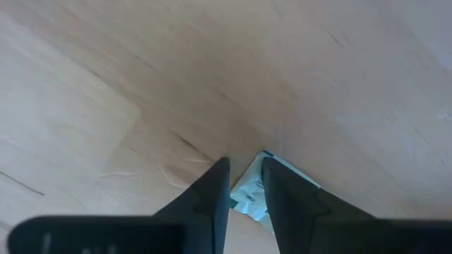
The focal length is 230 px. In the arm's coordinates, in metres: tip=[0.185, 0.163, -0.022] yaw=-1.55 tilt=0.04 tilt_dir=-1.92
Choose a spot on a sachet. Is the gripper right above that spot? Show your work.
Sachet: pixel (248, 189)
Where the gripper would land: (245, 165)
Error right in the picture ≈ 0.001 m
Error up in the picture ≈ -0.009 m
Picture right, in the arm's axes = (cos(yaw), sin(yaw)) = (cos(-1.55), sin(-1.55)) = (0.021, -1.000)
Picture up, in the arm's axes = (-sin(yaw), cos(yaw)) = (1.000, 0.021)
Move = error right × picture right + error up × picture up = 0.001 × (0.021, -1.000) + (-0.009) × (1.000, 0.021) = (-0.009, -0.001) m
Target = tip + move = (0.185, 0.163) + (-0.009, -0.001) = (0.176, 0.162) m
Length of the move = √((-0.009)² + (-0.001)²) = 0.009 m
Lined up (within 0.02 m)? 0.009 < 0.02, so yes
